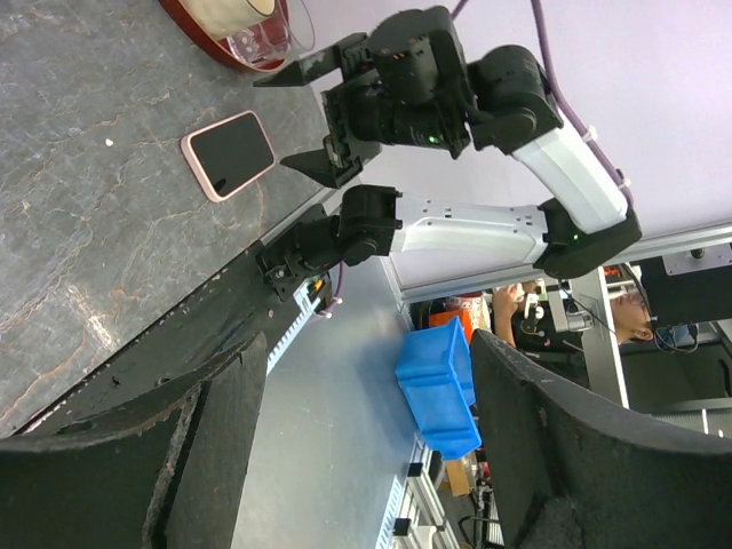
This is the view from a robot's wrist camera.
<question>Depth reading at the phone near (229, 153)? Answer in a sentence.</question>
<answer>The z-distance from the camera to the phone near (229, 153) is 514 millimeters.</answer>
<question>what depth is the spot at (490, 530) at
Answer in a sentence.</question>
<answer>Seen from the camera, the spot at (490, 530) lies at a depth of 3865 millimeters.</answer>
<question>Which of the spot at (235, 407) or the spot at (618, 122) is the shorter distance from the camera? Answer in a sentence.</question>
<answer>In the comparison between the spot at (235, 407) and the spot at (618, 122), the closer to the camera is the spot at (235, 407).</answer>
